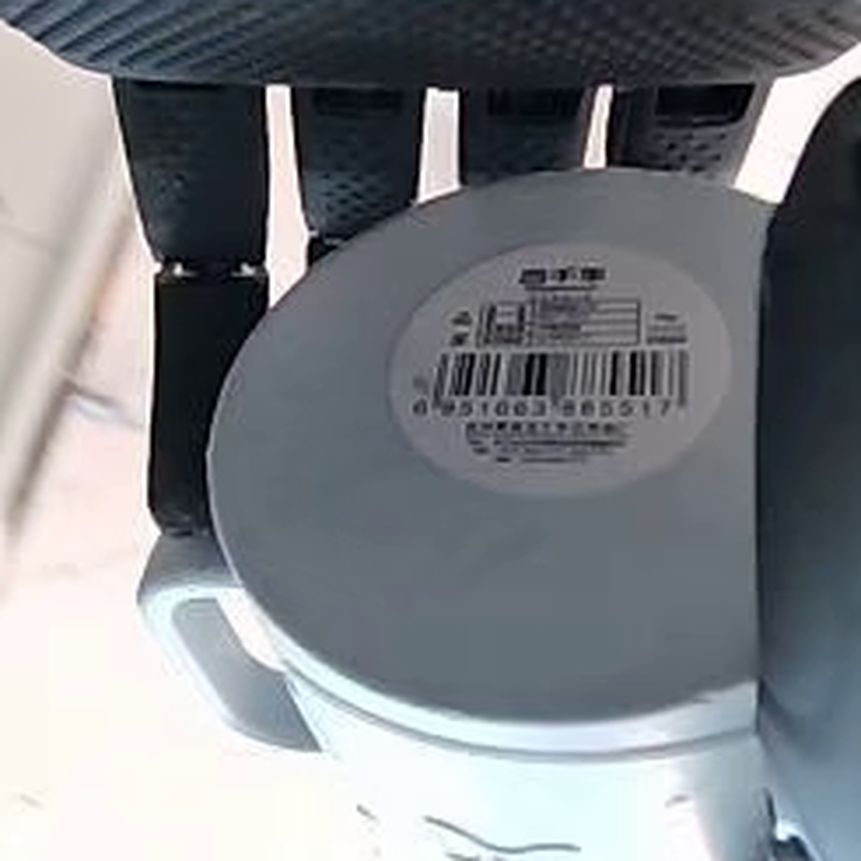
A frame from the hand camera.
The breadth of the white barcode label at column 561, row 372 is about 29 mm.
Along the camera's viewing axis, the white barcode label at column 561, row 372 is 89 mm out.
